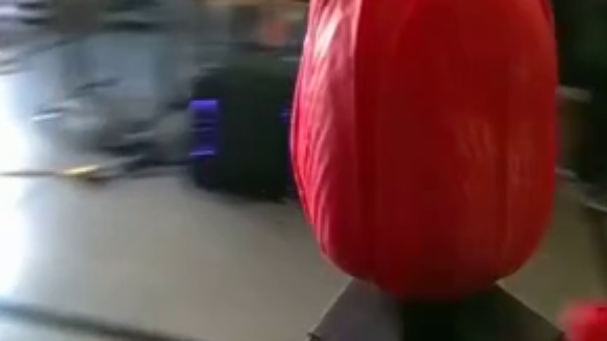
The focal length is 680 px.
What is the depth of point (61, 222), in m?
2.642
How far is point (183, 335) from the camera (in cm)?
209.2
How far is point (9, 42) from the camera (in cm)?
472.1
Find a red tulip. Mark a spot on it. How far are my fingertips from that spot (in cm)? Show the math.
Where the fingertips would meet: pixel (433, 279), depth ≈ 10.9 cm
Red tulip: pixel (421, 134), depth ≈ 8.0 cm
Ahead = object depth - fingertip depth = 8.0 - 10.9 = -2.9 cm
Right of the fingertips ≈ -0.4 cm
Down from the fingertips ≈ -2.2 cm
Distance = √(ahead² + right² + down²) = √((-2.9)² + (-0.4)² + (-2.2)²) = 3.7 cm
